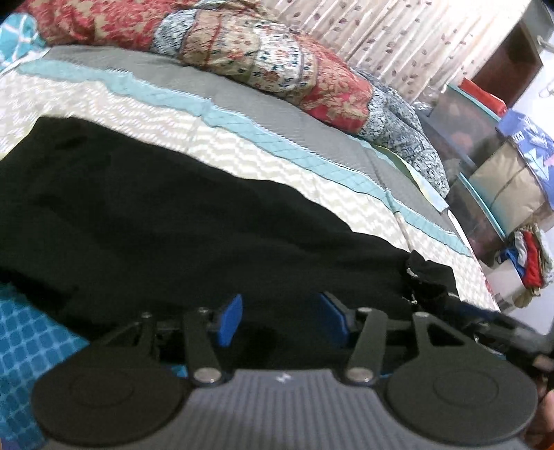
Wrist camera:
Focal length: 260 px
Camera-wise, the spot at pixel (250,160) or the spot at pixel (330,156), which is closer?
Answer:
spot at pixel (250,160)
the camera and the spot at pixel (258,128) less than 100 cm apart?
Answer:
yes
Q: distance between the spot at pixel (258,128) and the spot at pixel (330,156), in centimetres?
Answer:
18.8
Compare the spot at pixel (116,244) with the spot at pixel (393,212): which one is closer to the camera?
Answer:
spot at pixel (116,244)
